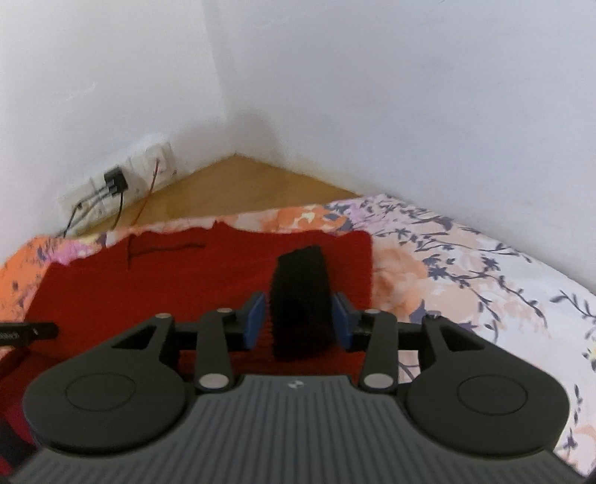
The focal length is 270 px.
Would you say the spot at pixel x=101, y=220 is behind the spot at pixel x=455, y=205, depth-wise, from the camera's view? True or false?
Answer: true
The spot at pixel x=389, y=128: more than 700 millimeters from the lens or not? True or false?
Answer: false
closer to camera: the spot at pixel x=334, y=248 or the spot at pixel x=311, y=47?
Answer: the spot at pixel x=334, y=248
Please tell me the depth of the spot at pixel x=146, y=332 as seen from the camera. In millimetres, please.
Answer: 77 millimeters
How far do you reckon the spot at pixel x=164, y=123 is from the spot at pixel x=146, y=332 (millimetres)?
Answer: 564 millimeters
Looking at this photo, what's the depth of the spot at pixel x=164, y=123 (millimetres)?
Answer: 512 millimeters
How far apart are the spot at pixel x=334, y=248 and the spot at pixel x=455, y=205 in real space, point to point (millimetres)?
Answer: 156 millimeters
